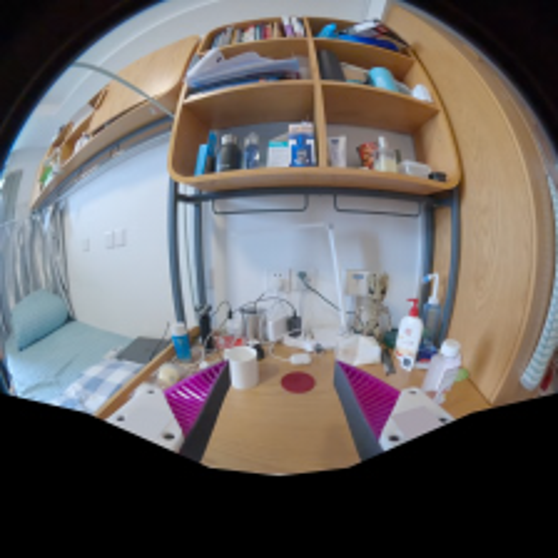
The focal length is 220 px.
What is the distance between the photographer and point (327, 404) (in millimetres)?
416

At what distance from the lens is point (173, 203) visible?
1.807 feet

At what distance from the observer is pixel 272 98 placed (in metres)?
0.480

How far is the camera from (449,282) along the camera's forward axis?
50.9 cm

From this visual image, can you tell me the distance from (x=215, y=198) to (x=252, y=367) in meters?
0.495

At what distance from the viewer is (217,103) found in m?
0.474

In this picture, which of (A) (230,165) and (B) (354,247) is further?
(B) (354,247)

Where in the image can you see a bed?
(46, 345)

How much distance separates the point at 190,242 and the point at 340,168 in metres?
0.590

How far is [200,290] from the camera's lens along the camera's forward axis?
2.518 feet

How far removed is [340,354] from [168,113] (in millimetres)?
990

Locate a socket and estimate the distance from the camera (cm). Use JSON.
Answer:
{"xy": [292, 277], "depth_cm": 76.0}

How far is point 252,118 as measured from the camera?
60.5cm

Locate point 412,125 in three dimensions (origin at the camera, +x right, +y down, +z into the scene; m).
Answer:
(0.478, -0.550, 0.517)

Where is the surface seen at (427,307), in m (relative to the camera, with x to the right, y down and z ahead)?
(0.468, 0.093, 0.572)

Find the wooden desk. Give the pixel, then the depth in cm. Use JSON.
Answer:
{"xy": [275, 429], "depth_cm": 35.0}

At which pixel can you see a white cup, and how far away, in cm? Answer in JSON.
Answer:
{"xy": [242, 367], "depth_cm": 45.8}

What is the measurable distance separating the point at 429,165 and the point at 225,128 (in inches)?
29.39

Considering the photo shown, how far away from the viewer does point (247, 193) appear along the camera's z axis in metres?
0.604

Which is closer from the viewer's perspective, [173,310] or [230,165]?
[230,165]
